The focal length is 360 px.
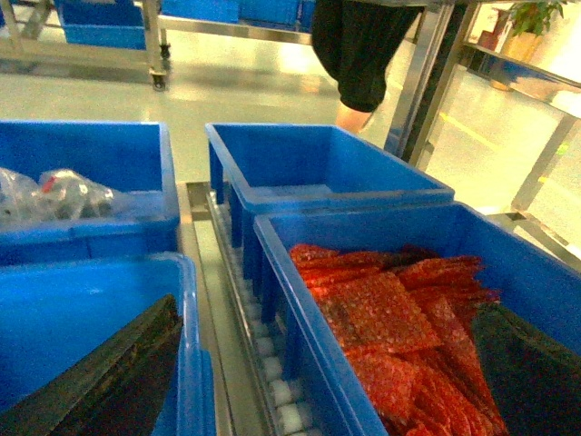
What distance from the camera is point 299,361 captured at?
1.317 feet

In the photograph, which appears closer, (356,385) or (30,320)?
(356,385)

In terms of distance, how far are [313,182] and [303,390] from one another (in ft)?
2.175

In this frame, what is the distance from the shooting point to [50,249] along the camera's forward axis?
40.5 centimetres

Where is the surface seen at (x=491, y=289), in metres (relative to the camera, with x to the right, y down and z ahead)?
(0.280, 0.093, 0.524)

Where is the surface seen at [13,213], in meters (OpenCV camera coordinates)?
(-0.422, -0.016, 0.536)

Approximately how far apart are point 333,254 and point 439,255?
0.228 m

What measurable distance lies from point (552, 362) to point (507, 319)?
0.050 feet

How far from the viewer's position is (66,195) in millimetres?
605

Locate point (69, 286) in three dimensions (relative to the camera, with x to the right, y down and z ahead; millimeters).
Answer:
(-213, 58, 337)

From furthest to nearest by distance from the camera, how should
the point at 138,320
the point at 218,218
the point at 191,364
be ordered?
the point at 218,218
the point at 191,364
the point at 138,320

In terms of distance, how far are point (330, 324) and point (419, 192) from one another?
11.64 inches

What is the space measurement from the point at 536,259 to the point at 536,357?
0.476m

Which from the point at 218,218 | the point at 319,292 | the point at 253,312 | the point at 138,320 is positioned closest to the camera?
the point at 138,320

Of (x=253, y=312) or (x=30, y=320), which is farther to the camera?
(x=253, y=312)

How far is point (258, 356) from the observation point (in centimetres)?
50.5

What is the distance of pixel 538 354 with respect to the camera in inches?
3.07

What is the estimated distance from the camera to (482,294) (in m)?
0.503

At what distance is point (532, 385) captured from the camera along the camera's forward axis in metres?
0.079

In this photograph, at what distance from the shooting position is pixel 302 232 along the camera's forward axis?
50.6 centimetres

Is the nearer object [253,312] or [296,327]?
[296,327]

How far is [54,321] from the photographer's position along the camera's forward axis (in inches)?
13.76

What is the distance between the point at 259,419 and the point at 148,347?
440mm
